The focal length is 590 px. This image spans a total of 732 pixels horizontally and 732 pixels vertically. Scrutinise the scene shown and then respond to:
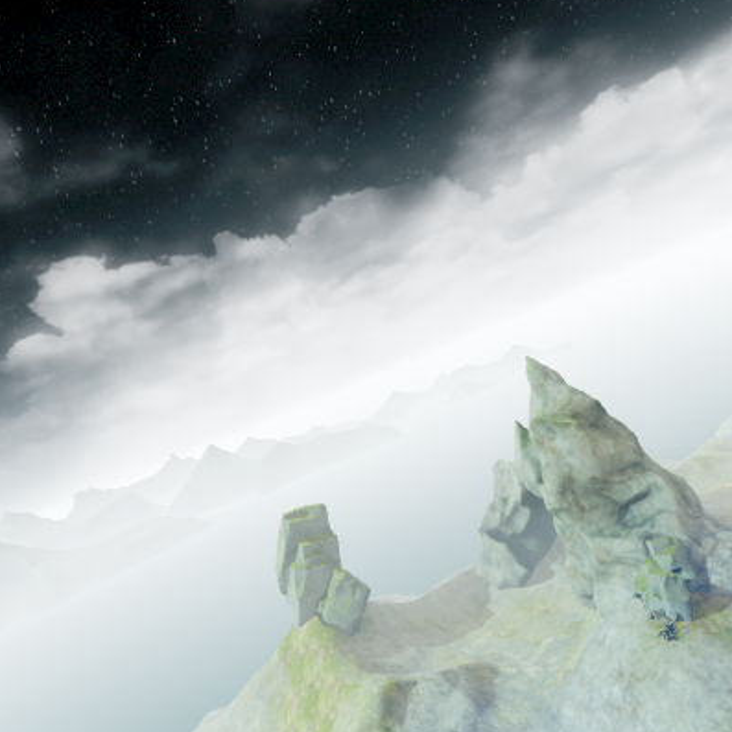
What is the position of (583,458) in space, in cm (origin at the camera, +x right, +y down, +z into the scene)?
(2509, 1062, 6668)

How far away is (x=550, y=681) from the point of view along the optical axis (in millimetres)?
60123

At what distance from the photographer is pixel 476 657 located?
70.4 m

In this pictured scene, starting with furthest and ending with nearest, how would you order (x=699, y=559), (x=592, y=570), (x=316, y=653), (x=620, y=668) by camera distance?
(x=316, y=653), (x=592, y=570), (x=699, y=559), (x=620, y=668)

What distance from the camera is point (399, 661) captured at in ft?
239

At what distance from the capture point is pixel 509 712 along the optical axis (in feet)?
192

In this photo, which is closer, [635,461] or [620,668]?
[620,668]

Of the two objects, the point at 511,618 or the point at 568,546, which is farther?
the point at 511,618

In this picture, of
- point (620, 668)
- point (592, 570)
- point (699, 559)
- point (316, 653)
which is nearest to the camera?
point (620, 668)

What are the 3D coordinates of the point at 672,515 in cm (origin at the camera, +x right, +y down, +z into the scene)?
(3328, 1621, 6252)

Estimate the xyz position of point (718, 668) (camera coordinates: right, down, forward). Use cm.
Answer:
(3090, 2647, 4994)

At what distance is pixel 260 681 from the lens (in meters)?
77.3

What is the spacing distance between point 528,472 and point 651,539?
1691cm

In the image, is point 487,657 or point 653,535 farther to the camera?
point 487,657

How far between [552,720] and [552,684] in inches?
156

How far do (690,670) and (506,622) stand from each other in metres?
29.1

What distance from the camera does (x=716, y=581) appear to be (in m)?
56.9

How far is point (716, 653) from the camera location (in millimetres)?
50990

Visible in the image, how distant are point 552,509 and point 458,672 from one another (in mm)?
20809

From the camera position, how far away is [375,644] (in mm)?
75679

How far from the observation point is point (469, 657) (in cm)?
7151

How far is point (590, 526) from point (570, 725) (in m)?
20.5

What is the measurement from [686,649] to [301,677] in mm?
44985
